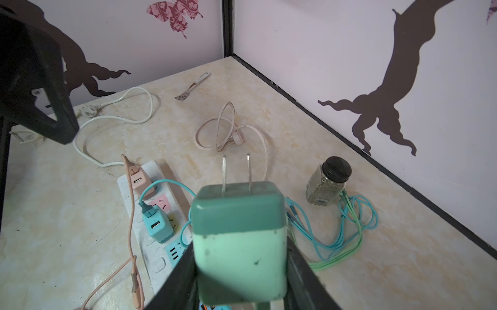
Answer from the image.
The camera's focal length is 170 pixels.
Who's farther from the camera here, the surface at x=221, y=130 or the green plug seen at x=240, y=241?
the surface at x=221, y=130
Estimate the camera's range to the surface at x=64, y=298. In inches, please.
10.3 inches
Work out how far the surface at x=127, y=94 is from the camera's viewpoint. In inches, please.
21.8 inches
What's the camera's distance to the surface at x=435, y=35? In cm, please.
30.2 centimeters
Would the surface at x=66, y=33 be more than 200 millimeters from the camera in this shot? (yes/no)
yes
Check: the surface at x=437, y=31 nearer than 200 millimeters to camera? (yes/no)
no
